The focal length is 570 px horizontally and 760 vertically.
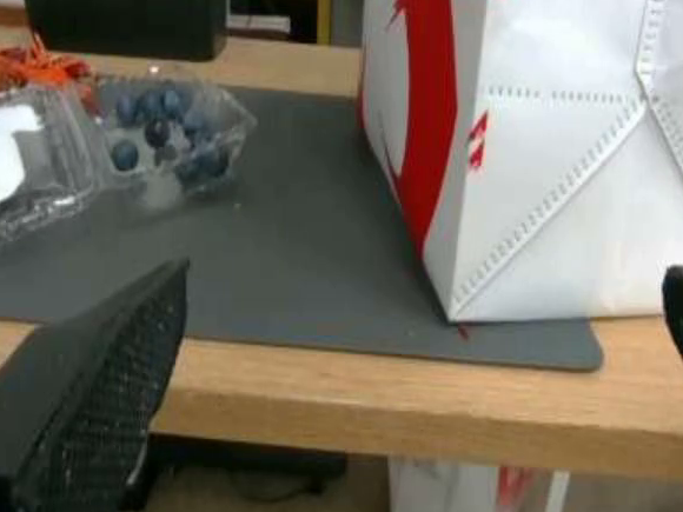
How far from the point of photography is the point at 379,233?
1.286 ft

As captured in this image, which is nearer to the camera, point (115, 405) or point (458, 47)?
point (115, 405)

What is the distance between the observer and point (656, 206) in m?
0.304

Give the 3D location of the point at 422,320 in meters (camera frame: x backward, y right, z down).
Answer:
(-0.313, 0.045, 0.027)

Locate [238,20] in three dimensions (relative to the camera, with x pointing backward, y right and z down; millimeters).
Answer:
(-1451, -258, -443)

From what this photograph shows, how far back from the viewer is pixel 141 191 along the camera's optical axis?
41.1cm

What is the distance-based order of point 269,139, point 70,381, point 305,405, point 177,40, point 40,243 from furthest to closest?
point 177,40, point 269,139, point 40,243, point 305,405, point 70,381

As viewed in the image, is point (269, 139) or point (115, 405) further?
point (269, 139)

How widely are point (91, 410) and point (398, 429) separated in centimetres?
19.5

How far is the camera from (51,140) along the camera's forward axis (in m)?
0.408

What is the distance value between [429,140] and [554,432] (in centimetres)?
13.4

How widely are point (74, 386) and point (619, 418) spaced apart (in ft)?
0.811

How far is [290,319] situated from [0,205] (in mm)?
186

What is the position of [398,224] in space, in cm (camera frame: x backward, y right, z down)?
(-40.3, 4.1, -1.6)

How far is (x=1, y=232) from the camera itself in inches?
13.50

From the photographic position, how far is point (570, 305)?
313 millimetres

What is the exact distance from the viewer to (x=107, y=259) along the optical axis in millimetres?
349

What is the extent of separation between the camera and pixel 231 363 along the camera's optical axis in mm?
281

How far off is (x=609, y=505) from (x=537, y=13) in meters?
1.250

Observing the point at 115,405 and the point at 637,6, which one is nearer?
the point at 115,405

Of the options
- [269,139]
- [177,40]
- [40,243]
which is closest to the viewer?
[40,243]

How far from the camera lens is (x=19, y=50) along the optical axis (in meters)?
0.611

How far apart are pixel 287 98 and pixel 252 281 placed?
331 mm
